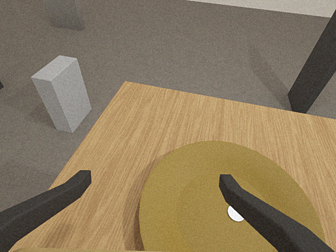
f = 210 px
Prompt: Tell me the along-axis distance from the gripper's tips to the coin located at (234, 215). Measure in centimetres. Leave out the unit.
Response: 11

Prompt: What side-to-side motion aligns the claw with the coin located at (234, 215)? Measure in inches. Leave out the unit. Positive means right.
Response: 4

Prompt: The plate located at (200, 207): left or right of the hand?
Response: right

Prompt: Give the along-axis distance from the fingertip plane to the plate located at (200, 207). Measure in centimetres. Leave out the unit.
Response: 12

